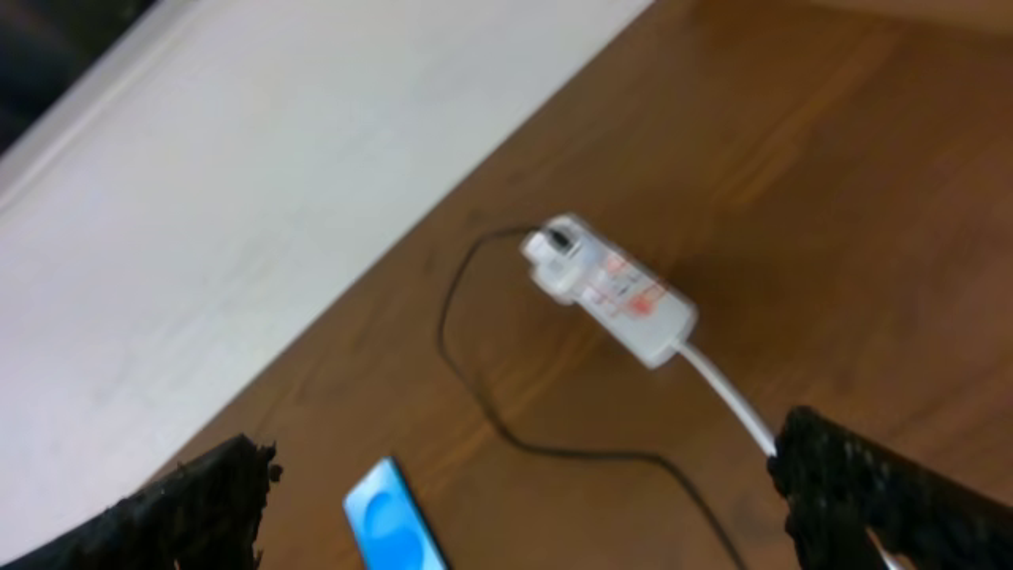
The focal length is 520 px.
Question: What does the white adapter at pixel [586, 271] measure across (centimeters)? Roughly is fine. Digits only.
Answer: 7

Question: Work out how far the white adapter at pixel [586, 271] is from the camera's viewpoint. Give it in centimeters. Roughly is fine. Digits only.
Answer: 51

